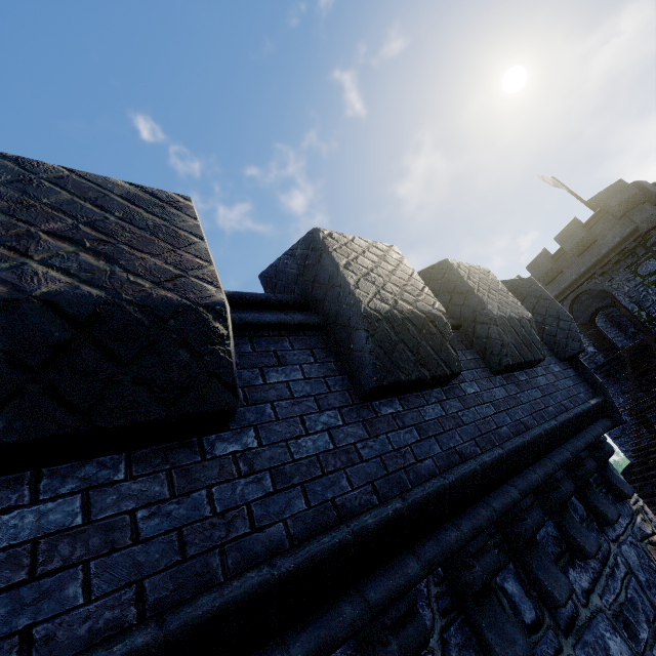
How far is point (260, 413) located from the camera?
7.59 ft

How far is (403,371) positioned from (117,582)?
232 centimetres

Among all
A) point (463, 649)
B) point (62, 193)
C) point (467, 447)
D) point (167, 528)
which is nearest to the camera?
point (167, 528)

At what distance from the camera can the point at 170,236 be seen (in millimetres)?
2230

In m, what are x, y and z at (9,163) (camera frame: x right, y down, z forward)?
(-1.88, -0.97, 1.94)

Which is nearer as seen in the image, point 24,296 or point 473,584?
point 24,296

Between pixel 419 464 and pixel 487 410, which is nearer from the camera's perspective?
pixel 419 464

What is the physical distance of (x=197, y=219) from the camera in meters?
2.50

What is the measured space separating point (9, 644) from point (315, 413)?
5.86ft

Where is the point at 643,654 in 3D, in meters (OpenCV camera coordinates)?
(3.17, 3.28, 3.29)

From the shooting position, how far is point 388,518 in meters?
2.23

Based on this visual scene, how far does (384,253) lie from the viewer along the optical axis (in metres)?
3.90

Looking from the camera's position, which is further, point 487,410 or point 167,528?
point 487,410

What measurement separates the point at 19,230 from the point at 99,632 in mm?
1895

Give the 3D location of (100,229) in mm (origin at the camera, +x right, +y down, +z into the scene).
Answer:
(-1361, -593, 1967)

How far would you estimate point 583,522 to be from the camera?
4.19 meters

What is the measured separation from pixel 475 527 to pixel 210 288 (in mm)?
2799

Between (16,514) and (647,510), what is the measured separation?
7728 mm

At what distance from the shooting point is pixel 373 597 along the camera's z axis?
6.48ft

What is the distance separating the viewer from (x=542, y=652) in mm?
2764

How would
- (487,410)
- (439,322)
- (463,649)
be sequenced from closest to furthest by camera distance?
(463,649) < (439,322) < (487,410)

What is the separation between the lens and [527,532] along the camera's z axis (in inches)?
125

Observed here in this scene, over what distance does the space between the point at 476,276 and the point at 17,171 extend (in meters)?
5.24
